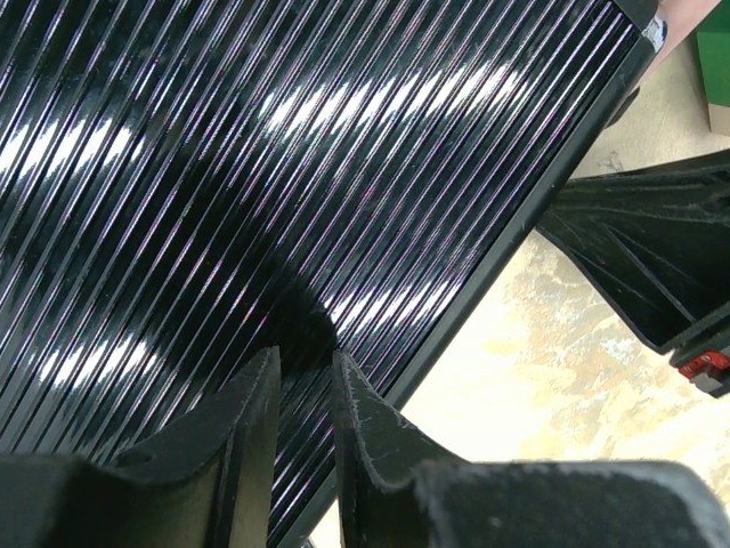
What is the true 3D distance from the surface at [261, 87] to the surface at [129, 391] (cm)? I get 9.3 cm.
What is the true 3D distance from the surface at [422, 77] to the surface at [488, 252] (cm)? I get 5.7 cm.
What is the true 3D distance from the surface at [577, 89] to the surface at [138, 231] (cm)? I get 13.1 cm.
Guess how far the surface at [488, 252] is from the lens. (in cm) I'd say 15.8 cm.
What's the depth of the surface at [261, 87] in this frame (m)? About 0.122 m from the camera.
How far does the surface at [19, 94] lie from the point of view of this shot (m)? The surface at [19, 94] sits about 0.107 m away.
